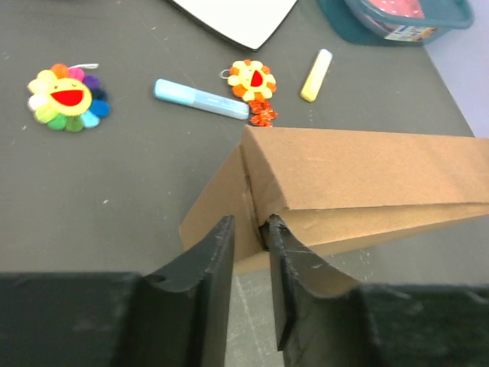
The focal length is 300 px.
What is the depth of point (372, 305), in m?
0.032
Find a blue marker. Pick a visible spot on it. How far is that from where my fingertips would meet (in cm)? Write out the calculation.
Where the fingertips would meet: pixel (250, 222), depth ~ 14.9 cm
Blue marker: pixel (172, 92), depth ~ 34.9 cm
Forward = object depth - fingertip depth = 34.9 - 14.9 = 20.0 cm
Right of the fingertips ~ -9.0 cm
Down from the fingertips ~ -12.7 cm
Total distance = sqrt(forward**2 + right**2 + down**2) = sqrt(20.0**2 + (-9.0)**2 + (-12.7)**2) = 25.3 cm
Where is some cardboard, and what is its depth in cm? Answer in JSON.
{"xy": [348, 190], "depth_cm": 15.7}
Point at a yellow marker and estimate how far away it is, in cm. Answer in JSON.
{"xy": [313, 84], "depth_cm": 45.4}
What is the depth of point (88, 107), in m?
0.308
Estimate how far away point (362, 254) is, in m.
0.394
